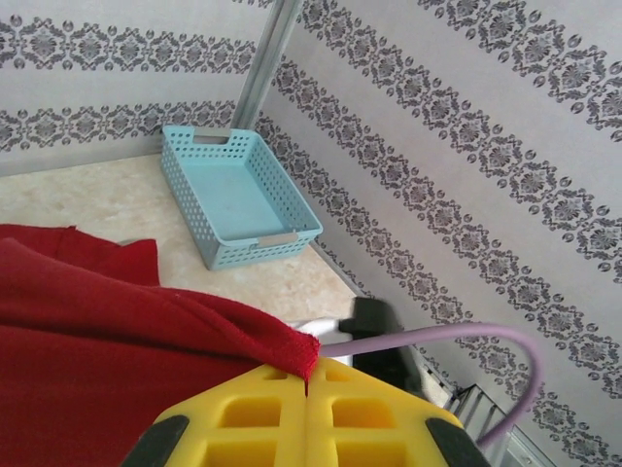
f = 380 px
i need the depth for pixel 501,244 60.2 centimeters.
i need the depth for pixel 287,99 79.4 centimeters.
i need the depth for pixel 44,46 50.6 centimeters.
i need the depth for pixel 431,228 67.2 centimeters.
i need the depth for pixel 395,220 71.5 centimeters.
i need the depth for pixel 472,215 61.8 centimeters.
